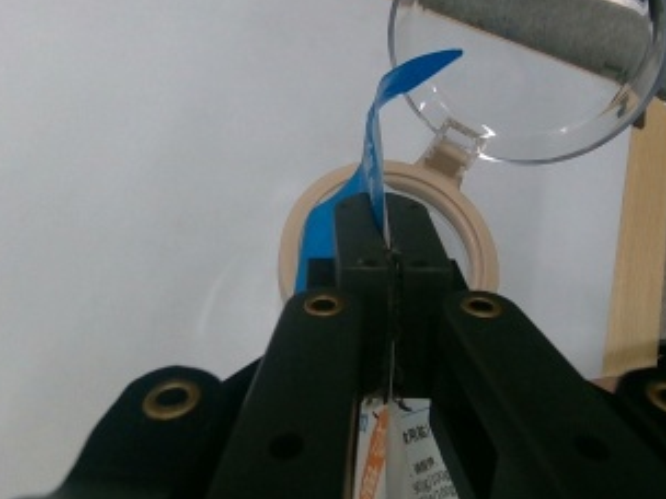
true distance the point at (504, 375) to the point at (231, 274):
21 centimeters
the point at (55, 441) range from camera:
22 centimeters
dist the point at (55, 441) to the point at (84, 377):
3 centimeters
